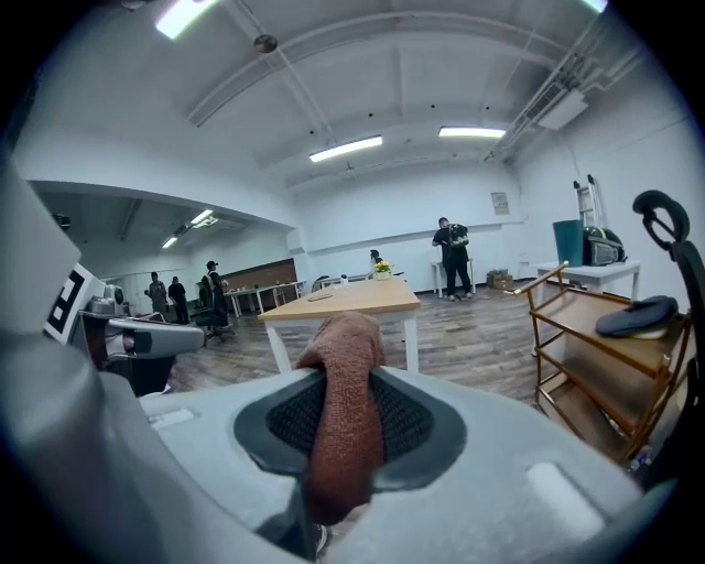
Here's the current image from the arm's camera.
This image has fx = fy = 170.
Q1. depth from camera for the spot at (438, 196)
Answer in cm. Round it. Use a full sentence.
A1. The spot at (438, 196) lies at roughly 328 cm from the camera.

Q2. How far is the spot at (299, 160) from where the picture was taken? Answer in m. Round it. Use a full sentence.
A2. The depth of the spot at (299, 160) is 2.85 m.

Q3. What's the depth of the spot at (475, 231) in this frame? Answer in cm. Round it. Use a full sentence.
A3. The spot at (475, 231) lies at roughly 327 cm from the camera.

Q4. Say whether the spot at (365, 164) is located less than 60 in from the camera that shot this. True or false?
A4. false

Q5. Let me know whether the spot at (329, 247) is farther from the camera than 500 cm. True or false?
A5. false

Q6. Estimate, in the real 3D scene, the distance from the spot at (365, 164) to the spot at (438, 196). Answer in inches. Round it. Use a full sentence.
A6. As the crow flies, the spot at (365, 164) to the spot at (438, 196) is 71 in.

